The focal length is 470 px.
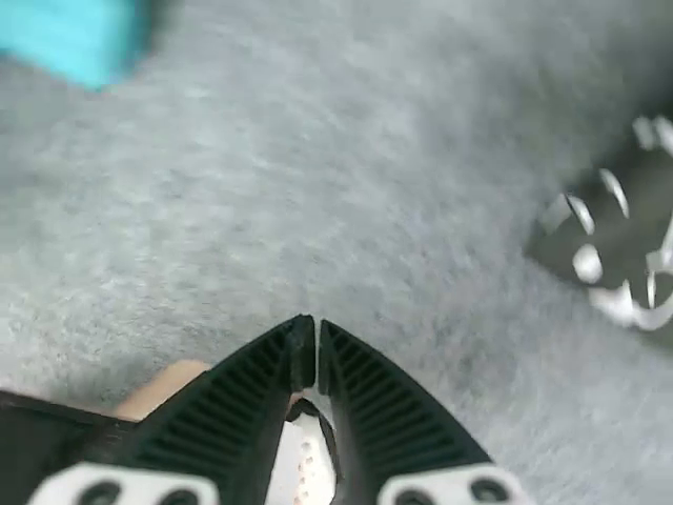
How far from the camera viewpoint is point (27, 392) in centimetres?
26.0

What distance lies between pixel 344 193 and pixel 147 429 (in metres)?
0.135

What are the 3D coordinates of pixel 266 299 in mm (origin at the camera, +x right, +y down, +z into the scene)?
(-39, 22, 229)

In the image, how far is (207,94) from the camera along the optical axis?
7.32 inches

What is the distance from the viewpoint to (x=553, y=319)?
0.751 ft

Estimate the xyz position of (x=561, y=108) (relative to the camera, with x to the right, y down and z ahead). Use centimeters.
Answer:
(8.3, -5.6, 18.4)

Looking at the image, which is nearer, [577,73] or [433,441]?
[433,441]

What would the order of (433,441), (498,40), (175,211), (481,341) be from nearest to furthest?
(433,441), (498,40), (175,211), (481,341)

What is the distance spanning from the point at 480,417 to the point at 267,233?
152 mm

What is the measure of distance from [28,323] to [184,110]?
142 millimetres

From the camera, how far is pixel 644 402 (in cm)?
25.3

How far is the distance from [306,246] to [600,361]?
0.160 m

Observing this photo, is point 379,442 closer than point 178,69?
Yes

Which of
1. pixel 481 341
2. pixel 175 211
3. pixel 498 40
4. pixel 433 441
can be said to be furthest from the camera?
pixel 481 341

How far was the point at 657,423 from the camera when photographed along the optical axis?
0.852ft

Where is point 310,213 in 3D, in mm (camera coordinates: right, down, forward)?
(-16, -18, 208)

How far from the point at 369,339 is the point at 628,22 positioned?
0.168 meters

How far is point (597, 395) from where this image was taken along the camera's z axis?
9.87 inches

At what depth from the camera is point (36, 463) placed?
0.801 ft

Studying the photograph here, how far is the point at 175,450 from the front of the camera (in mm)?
82

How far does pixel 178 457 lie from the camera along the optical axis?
0.081m

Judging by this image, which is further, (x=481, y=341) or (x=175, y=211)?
(x=481, y=341)

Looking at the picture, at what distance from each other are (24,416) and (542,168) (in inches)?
11.57
